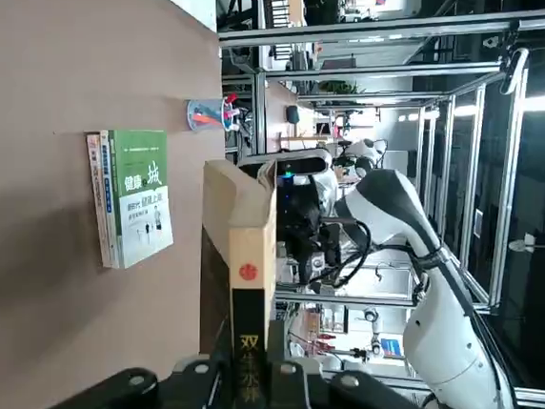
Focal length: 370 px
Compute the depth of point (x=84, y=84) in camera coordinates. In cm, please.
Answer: Looks like 59.7 centimetres.
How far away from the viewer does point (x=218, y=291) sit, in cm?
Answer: 17.1 centimetres, roughly.
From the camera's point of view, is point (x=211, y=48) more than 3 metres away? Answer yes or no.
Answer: No.
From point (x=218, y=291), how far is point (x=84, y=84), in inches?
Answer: They're about 22.0 inches apart.
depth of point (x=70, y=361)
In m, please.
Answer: That's 0.569 metres.
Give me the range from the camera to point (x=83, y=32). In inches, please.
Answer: It's roughly 23.4 inches from the lens.
